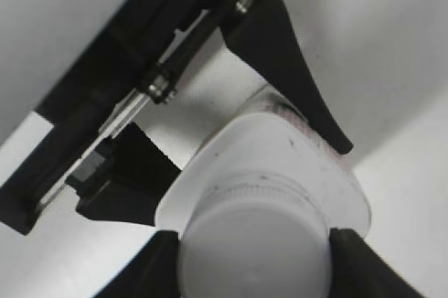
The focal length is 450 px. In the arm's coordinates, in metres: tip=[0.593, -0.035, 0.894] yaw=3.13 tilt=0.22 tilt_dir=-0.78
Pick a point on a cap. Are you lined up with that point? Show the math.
Cap: pixel (250, 282)
Spot straight below the gripper: (255, 264)
Gap right in the image ≈ 0.001 m
Gap up in the image ≈ 0.002 m
Image right, in the arm's axes = (cos(yaw), sin(yaw)) = (cos(3.13), sin(3.13)) = (-1.000, 0.012)
Image up, in the arm's axes = (-sin(yaw), cos(yaw)) = (-0.012, -1.000)
Move = gap right × image right + gap up × image up = 0.001 × (-1.000, 0.012) + 0.002 × (-0.012, -1.000) = (-0.001, -0.002) m
Target = tip + move = (0.593, -0.035) + (-0.001, -0.002) = (0.592, -0.037) m
Distance to move = √((-0.001)² + (-0.002)²) = 0.002 m
Lined up (within 0.02 m)? 0.002 < 0.02, so yes
